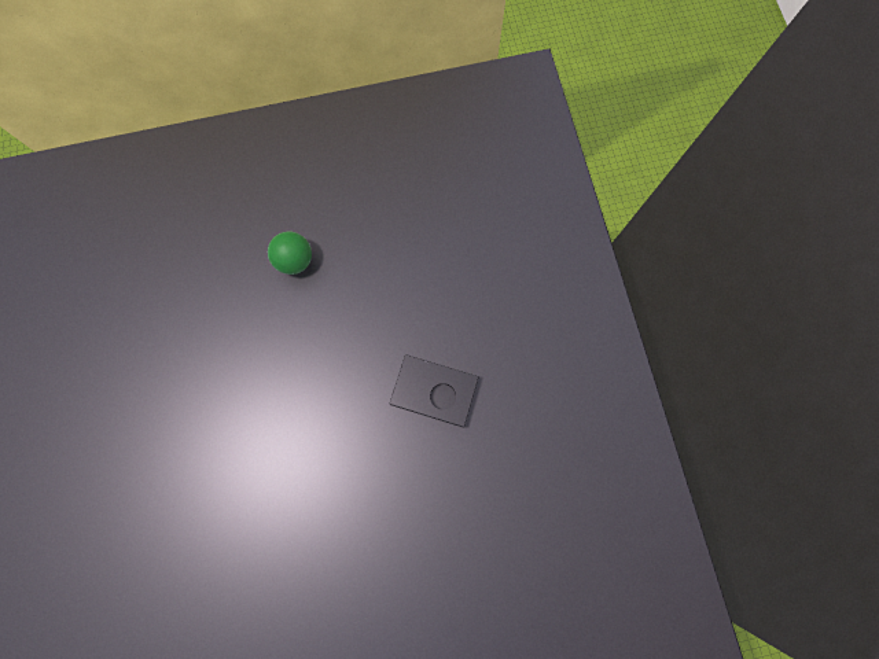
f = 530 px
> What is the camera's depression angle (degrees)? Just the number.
77
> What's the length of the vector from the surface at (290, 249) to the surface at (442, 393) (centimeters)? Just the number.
19
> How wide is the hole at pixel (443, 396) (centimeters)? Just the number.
2
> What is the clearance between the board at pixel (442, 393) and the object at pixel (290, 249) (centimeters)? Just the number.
12
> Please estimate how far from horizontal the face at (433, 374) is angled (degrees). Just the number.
0
